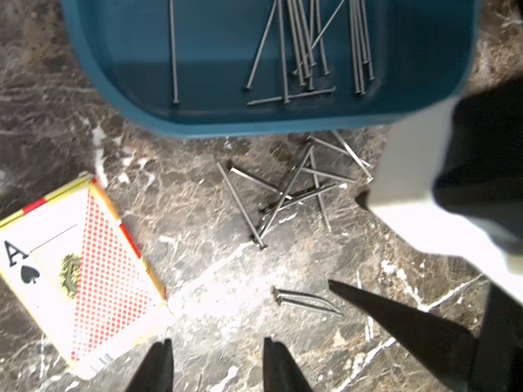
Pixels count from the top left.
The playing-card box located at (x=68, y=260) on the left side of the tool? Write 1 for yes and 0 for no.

1

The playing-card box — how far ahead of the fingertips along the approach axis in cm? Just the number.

6.9

